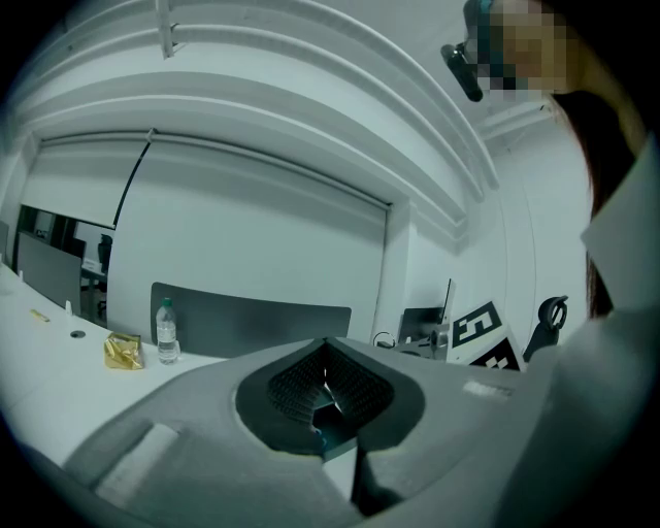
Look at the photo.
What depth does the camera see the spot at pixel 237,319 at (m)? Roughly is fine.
Approximately 0.51 m.
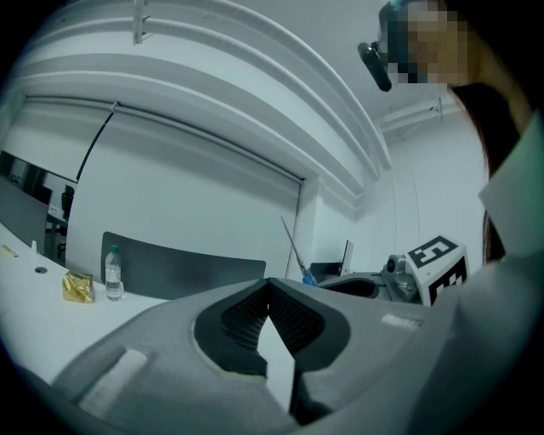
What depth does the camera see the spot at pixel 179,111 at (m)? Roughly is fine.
Approximately 0.61 m.
